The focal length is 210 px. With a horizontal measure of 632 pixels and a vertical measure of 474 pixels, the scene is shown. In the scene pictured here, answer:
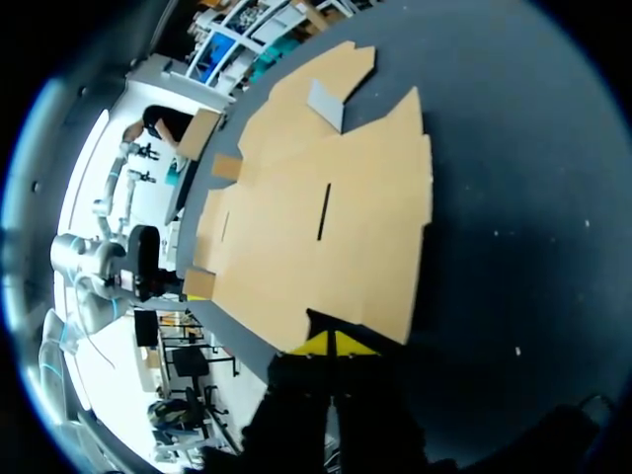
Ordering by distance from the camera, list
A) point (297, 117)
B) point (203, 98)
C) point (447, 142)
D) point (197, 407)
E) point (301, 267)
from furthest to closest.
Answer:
point (203, 98) → point (197, 407) → point (297, 117) → point (301, 267) → point (447, 142)

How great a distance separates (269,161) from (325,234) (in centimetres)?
14.4

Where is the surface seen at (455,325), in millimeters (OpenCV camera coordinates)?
(58, 34, 80)

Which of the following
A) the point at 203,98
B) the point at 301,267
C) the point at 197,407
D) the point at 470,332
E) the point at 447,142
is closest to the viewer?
the point at 470,332

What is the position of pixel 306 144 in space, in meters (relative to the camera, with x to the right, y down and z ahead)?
(-0.023, -0.105, 0.179)

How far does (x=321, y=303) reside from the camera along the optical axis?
13.2cm

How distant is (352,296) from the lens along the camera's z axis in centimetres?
11.8

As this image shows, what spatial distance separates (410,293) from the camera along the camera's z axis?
7.4cm

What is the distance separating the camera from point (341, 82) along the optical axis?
167 millimetres

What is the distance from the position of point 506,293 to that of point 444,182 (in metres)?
0.065

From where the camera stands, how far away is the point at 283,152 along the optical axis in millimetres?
203

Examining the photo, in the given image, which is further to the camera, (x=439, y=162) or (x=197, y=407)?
(x=197, y=407)

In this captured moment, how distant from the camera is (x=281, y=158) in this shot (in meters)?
0.203

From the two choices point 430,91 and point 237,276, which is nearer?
point 430,91

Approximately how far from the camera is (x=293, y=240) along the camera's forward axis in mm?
162

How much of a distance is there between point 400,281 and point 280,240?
11.8cm

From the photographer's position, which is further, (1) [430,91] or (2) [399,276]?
(1) [430,91]

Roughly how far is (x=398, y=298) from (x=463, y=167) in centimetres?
7.9

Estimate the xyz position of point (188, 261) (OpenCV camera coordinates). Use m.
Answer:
(-0.351, 0.018, 0.421)

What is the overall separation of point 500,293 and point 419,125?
88 millimetres

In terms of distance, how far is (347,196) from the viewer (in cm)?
13.5

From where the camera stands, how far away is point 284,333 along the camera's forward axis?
0.489 ft

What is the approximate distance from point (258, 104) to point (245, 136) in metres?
0.113
